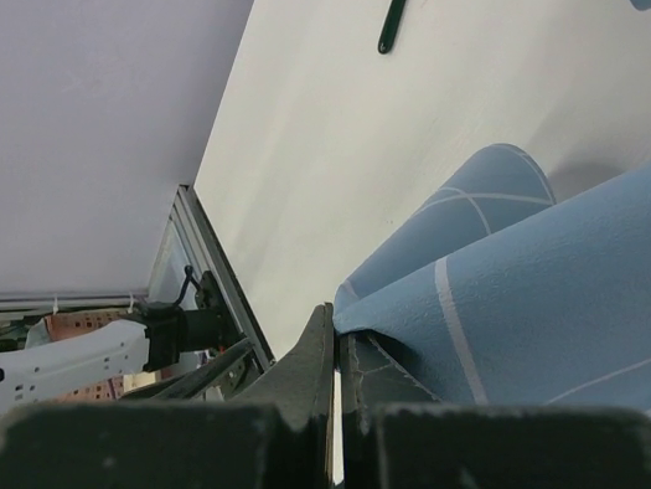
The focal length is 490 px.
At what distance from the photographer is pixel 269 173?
65.7cm

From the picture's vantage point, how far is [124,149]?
2.752ft

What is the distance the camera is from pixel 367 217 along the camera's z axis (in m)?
0.494

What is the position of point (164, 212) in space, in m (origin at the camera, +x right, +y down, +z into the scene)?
(-0.315, -0.062, 0.963)

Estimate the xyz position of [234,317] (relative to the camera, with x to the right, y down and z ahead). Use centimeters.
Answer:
(-13.1, 10.6, 70.6)

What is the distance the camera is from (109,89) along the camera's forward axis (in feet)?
2.499

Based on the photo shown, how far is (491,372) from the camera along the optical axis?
114 mm

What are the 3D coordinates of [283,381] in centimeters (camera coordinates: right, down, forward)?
(-0.7, 2.5, 8.6)

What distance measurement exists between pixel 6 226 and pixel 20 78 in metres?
0.269

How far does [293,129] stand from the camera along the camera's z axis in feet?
2.003

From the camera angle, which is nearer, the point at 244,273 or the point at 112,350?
the point at 112,350

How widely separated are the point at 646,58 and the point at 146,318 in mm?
599

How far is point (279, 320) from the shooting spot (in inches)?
24.66

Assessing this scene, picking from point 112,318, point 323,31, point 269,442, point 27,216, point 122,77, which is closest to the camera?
point 269,442

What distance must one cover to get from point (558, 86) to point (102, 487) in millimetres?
373

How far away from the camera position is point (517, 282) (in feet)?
0.364

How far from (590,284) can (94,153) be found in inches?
33.57

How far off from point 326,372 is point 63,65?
0.776 metres

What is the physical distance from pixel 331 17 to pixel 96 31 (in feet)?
1.196

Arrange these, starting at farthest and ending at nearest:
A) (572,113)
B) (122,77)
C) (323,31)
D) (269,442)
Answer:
(122,77)
(323,31)
(572,113)
(269,442)

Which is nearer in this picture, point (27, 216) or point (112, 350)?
point (112, 350)

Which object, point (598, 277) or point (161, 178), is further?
point (161, 178)

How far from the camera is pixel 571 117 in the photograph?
0.325 meters
